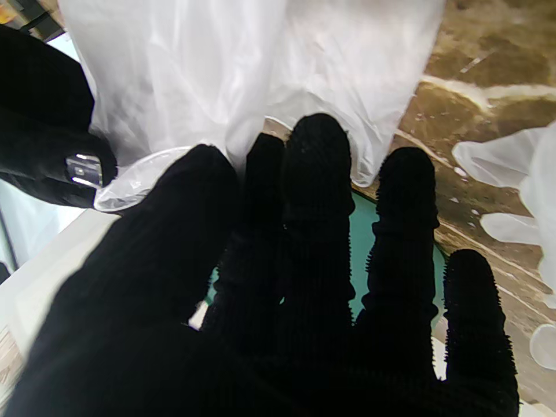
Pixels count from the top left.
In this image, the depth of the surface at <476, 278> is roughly 0.117 m.
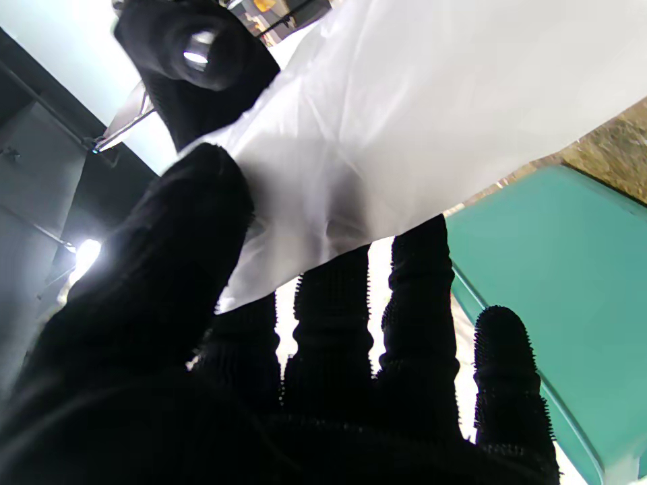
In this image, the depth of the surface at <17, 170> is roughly 2.696 m.
